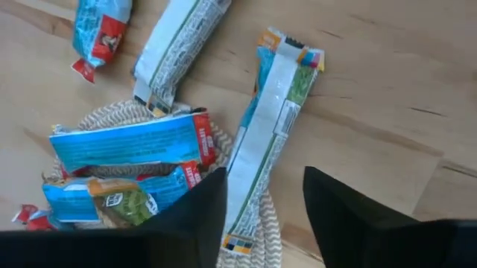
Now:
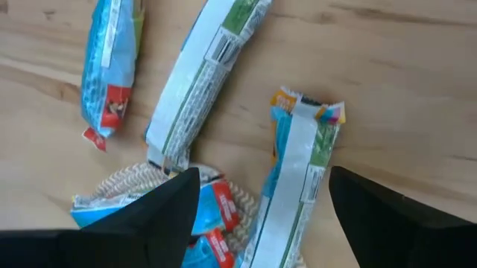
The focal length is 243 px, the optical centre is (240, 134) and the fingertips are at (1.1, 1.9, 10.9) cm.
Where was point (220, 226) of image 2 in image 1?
[196, 160]
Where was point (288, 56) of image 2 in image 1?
[279, 5]
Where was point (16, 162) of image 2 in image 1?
out of view
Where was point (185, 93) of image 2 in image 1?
[179, 25]
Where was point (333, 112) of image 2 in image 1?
[313, 56]
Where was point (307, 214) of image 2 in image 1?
[279, 145]
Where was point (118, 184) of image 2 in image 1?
[101, 120]
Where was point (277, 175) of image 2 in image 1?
[255, 105]
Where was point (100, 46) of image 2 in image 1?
out of view
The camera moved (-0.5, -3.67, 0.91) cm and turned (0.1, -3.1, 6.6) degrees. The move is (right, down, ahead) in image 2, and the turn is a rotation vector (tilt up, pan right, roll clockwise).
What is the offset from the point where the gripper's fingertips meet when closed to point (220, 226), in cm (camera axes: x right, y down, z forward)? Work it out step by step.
Same point in image 1: (196, 160)
Lens distortion: small
With the camera's turn undone = (196, 160) rotated by (-0.1, 3.1, -6.6) degrees = (213, 164)
Disparity in y = 164 - 226 = -62 px
Pixels from centre = 164 - 134 = 30 px
Depth = (focal length × move down - pixels from centre × move ahead) / disparity = (243 × (-3.67) - 30 × 0.91) / (-62) = (-891.81 - 27.3) / (-62) = -919.11 / (-62) = 14.8 cm
Right of the camera = (x - centre x) × depth / focal length = (220 - 240) × 14.8 / 243 = -1.2 cm
Down from the camera = (y - centre y) × depth / focal length = (226 - 134) × 14.8 / 243 = 5.6 cm
From the fingertips = (right, down, depth) - fingertips = (-1.2, 5.6, 14.8) - (1.1, 1.9, 10.9) = (-2.3, 3.7, 3.9) cm
Between the fingers? no
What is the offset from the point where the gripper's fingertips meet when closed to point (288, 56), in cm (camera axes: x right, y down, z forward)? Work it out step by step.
Same point in image 1: (279, 5)
Lens distortion: small
With the camera's turn undone = (279, 5) rotated by (-0.1, 3.1, -6.6) degrees = (277, 0)
Disparity in y = 0 - 56 = -56 px
Pixels from centre = 0 - 134 = -134 px
Depth = (focal length × move down - pixels from centre × move ahead) / disparity = (243 × (-3.67) - (-134) × 0.91) / (-56) = (-891.81 - (-121.94)) / (-56) = -769.87 / (-56) = 13.7 cm
Right of the camera = (x - centre x) × depth / focal length = (288 - 240) × 13.7 / 243 = 2.7 cm
Down from the camera = (y - centre y) × depth / focal length = (56 - 134) × 13.7 / 243 = -4.4 cm
From the fingertips = (right, down, depth) - fingertips = (2.7, -4.4, 13.7) - (1.1, 1.9, 10.9) = (1.6, -6.3, 2.8) cm
Between the fingers? no
